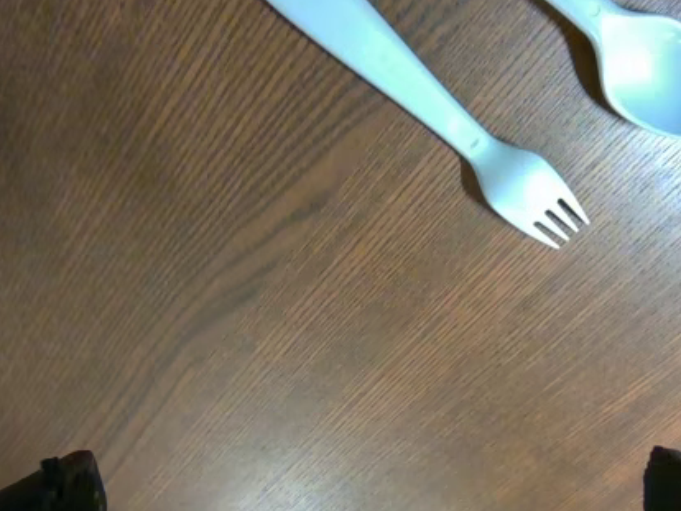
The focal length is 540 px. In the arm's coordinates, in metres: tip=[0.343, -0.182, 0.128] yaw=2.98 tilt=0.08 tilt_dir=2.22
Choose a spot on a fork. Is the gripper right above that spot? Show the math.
Fork: at (527, 194)
Where the gripper would land: (343, 215)
Gap right in the image ≈ 0.070 m
Gap up in the image ≈ 0.011 m
Image right, in the arm's axes = (cos(yaw), sin(yaw)) = (cos(2.98), sin(2.98)) = (-0.987, 0.161)
Image up, in the arm's axes = (-sin(yaw), cos(yaw)) = (-0.161, -0.987)
Move = gap right · image right + gap up · image up = 0.070 · (-0.987, 0.161) + 0.011 · (-0.161, -0.987) = (-0.071, 0.000) m
New position = tip + move = (0.343, -0.182) + (-0.071, 0.000) = (0.272, -0.182) m
Distance to move = √((-0.071)² + 0.000²) = 0.071 m
Lined up (within 0.02 m)? 0.071 ≥ 0.02, so no
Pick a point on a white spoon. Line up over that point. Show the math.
White spoon: at (658, 73)
Where the gripper would land: (343, 215)
Gap right in the image ≈ 0.111 m
Gap up in the image ≈ 0.055 m
Image right, in the arm's axes = (cos(yaw), sin(yaw)) = (cos(2.98), sin(2.98)) = (-0.987, 0.161)
Image up, in the arm's axes = (-sin(yaw), cos(yaw)) = (-0.161, -0.987)
Move = gap right · image right + gap up · image up = 0.111 · (-0.987, 0.161) + 0.055 · (-0.161, -0.987) = (-0.118, -0.036) m
New position = tip + move = (0.343, -0.182) + (-0.118, -0.036) = (0.225, -0.218) m
Distance to move = √((-0.118)² + (-0.036)²) = 0.123 m
Lined up to begin with (within 0.02 m)? 0.123 ≥ 0.02, so no
